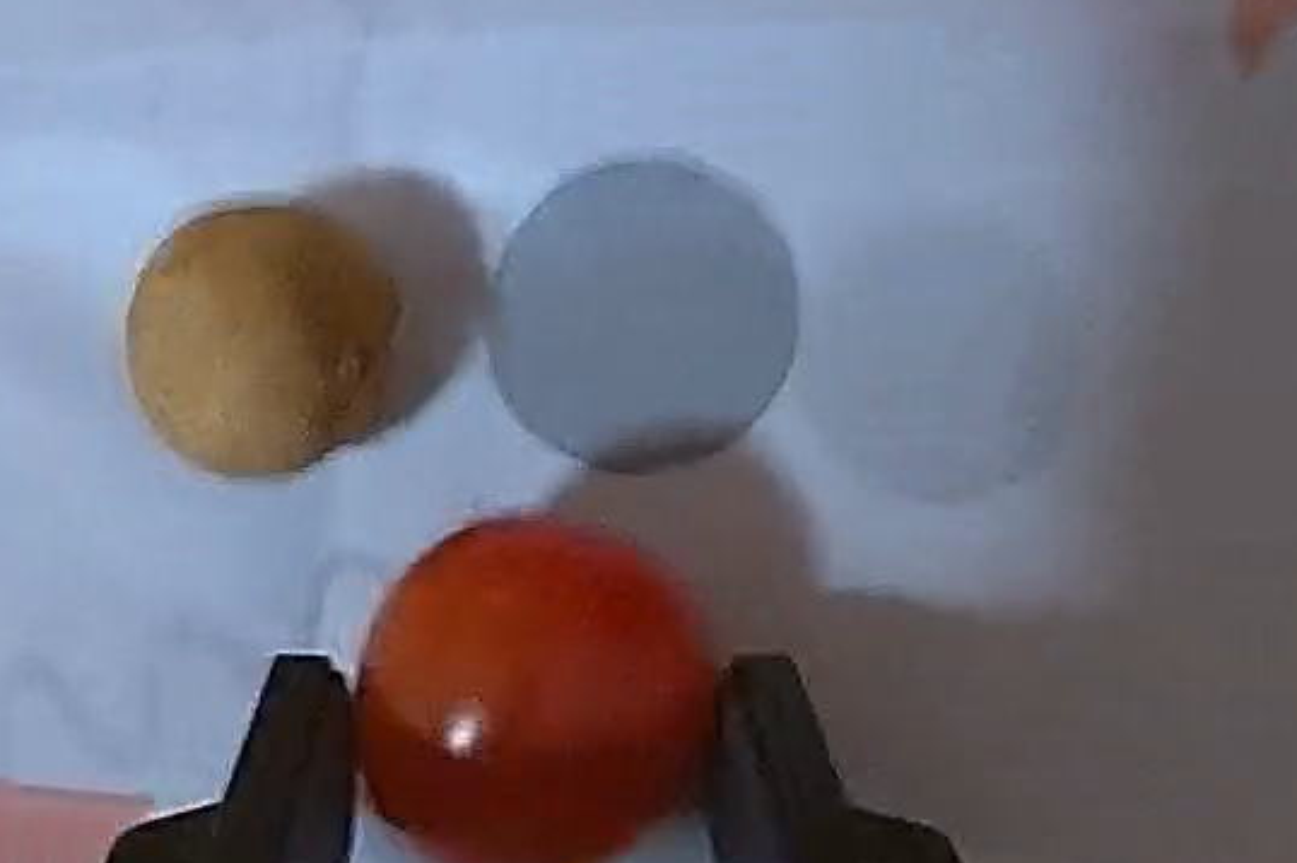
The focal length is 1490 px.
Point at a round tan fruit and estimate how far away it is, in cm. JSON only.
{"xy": [266, 338], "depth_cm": 13.0}
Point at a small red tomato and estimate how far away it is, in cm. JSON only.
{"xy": [543, 700], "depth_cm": 10.9}
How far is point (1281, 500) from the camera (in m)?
0.125
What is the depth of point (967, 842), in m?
0.119
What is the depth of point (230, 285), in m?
0.131
